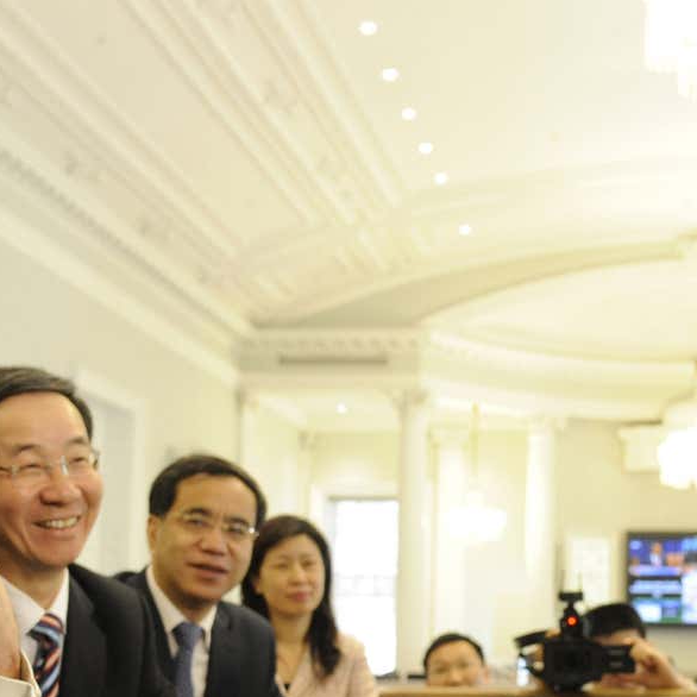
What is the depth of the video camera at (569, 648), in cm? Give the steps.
Endpoints: (560, 593), (632, 671)
Physical span: about 30.1 cm
Span in the image = sqrt((632 - 560)^2 + (671 - 593)^2) = 106 px
Focal length: about 1250 px
Depth = focal length * physical span / span in the image = 1250 * 30.1 / 106 = 355.0 cm
